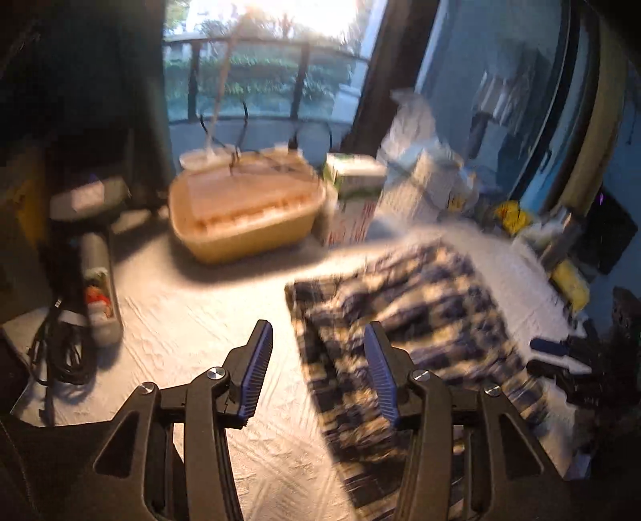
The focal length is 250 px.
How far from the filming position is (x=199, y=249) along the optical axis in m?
0.227

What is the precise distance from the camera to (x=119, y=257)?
230 mm

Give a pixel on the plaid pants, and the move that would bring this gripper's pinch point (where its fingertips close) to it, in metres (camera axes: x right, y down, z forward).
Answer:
[413, 320], offset (0.092, 0.019, 0.095)

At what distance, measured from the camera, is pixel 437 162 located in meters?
0.315

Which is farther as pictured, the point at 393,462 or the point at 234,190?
the point at 234,190

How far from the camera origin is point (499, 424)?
0.154 ft

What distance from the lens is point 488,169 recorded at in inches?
55.68

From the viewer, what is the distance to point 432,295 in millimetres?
240

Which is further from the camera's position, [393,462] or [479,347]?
[479,347]

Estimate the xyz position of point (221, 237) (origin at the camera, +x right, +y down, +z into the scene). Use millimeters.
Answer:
(-96, -29, 228)

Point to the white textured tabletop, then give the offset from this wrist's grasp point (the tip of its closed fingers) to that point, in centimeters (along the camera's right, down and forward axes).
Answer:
[192, 320], offset (-11.8, 1.6, 7.5)

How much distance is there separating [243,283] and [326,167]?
0.526 ft

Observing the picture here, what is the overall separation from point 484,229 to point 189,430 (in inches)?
22.70

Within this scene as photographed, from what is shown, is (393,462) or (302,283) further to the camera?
(302,283)

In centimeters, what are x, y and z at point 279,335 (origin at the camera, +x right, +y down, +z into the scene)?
(-3.6, 6.2, 21.4)

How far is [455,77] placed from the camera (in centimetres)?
133.5

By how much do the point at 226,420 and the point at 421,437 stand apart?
5.7 centimetres

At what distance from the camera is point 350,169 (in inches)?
10.29

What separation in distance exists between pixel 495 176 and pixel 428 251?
1675mm
